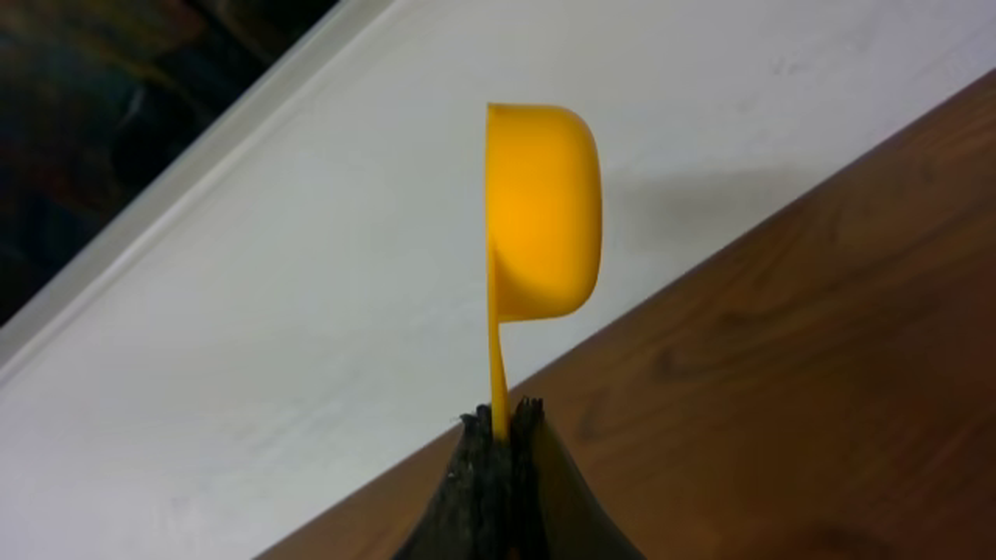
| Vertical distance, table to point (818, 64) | 0.12 meters. |
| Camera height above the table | 0.42 meters. |
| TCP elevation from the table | 0.34 meters. |
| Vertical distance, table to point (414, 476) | 0.00 meters. |
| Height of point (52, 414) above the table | 0.30 meters. |
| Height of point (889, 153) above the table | 0.00 meters. |
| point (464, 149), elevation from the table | 0.25 meters. |
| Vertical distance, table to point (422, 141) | 0.28 meters. |
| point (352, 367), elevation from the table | 0.15 meters. |
